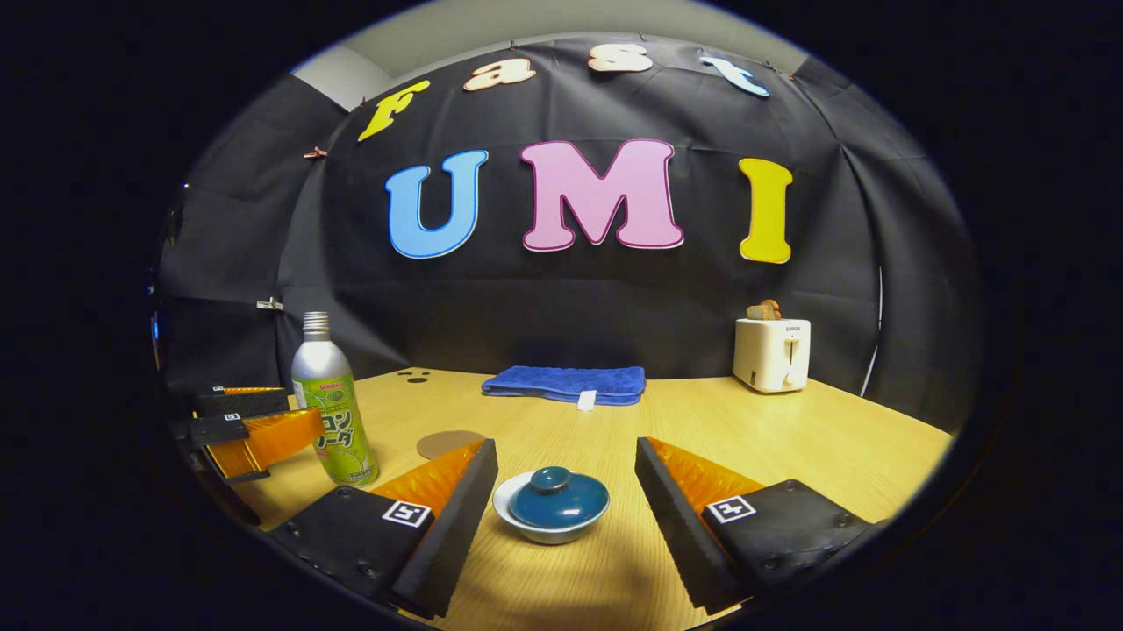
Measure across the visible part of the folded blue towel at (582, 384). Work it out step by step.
Actual size: about 37.1 cm
Endpoints: (482, 384), (645, 385)
Size in pixels = sqrt((645 - 482)^2 + (385 - 384)^2) = 163 px
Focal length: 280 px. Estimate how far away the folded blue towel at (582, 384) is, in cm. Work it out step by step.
Distance from the camera = focal length * actual size / size in pixels = 280 * 37.1 / 163 = 63.7 cm
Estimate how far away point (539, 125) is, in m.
0.573
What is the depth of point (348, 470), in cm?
16.8
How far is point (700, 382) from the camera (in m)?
0.659
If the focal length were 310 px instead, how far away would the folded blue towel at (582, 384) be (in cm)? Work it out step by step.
Distance from the camera = focal length * actual size / size in pixels = 310 * 37.1 / 163 = 70.6 cm
